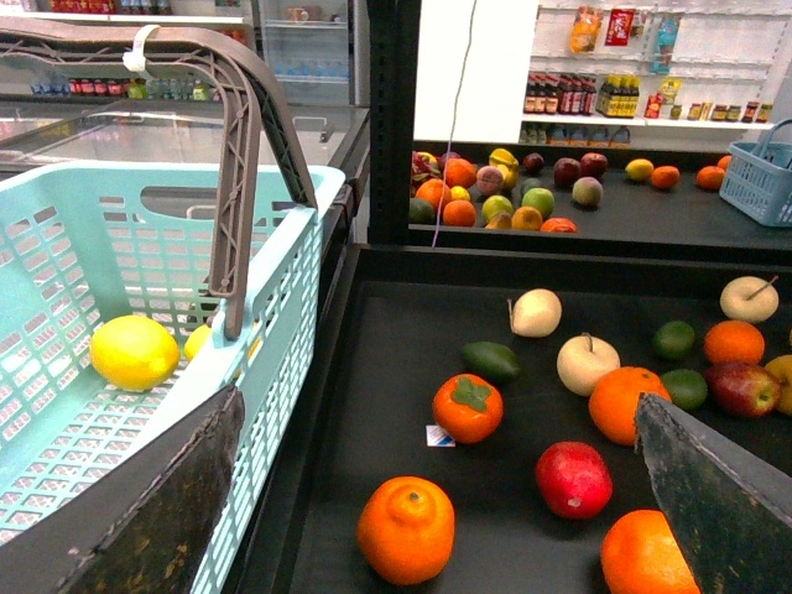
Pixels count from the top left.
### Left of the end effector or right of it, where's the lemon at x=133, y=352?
left

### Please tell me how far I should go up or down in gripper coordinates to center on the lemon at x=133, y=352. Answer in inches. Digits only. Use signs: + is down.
7.3

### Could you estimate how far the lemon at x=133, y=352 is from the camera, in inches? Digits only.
17.1

